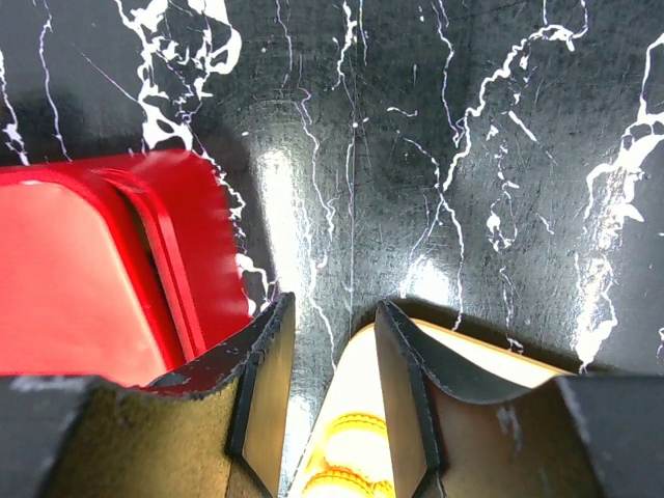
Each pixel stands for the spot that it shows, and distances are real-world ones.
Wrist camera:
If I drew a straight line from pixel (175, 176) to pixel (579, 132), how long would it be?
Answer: 177 millimeters
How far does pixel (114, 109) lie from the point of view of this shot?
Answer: 206 millimeters
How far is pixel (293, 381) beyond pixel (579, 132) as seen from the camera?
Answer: 82 millimeters
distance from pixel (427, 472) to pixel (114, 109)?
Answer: 219 millimeters
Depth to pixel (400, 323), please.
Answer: 115 millimeters
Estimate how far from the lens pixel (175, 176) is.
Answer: 182 millimeters
